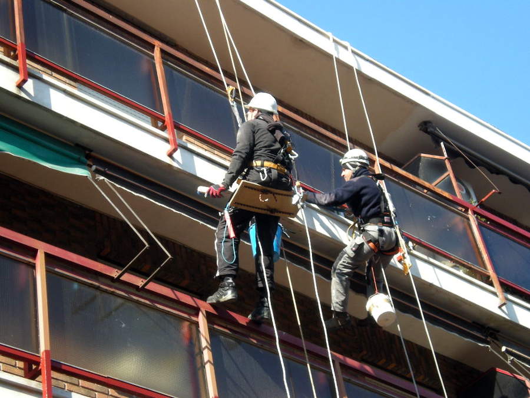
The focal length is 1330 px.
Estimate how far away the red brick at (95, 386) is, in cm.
917.9
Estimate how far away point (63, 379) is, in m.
9.03
